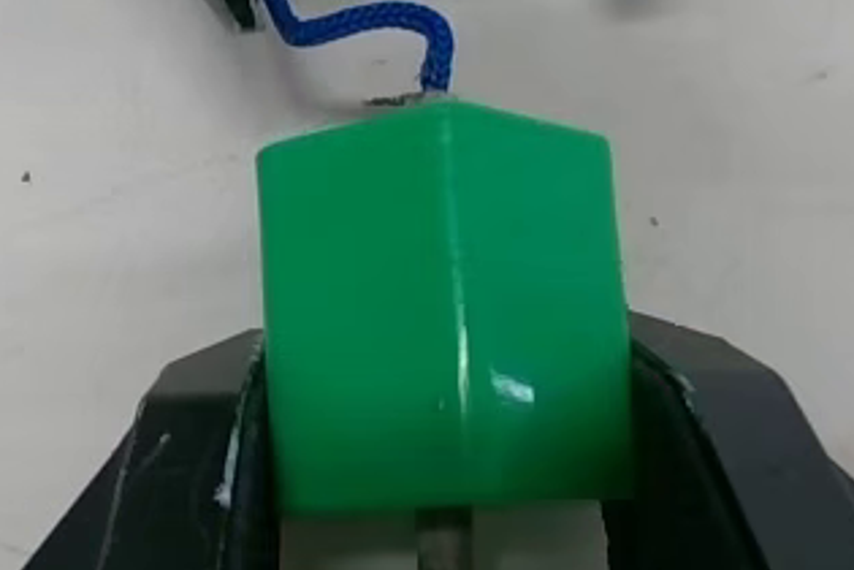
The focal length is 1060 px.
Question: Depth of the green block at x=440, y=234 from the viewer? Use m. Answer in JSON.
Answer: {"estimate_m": 0.077}

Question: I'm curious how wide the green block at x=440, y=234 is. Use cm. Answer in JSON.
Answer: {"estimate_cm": 2.8}

